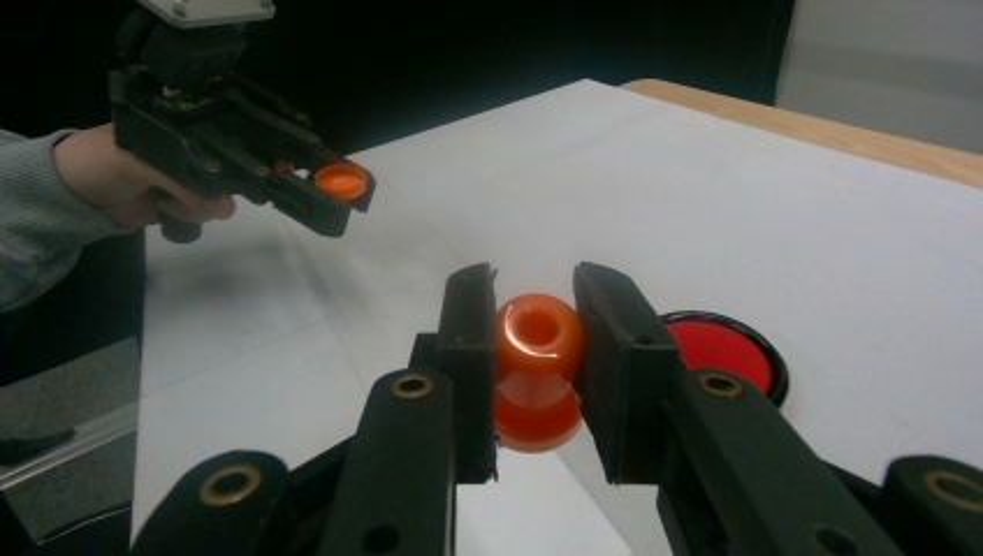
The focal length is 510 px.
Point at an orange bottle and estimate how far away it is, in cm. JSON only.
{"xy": [536, 323], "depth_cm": 8.6}
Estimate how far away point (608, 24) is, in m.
0.877
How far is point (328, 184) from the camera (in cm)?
26.7
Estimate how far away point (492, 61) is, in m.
0.770
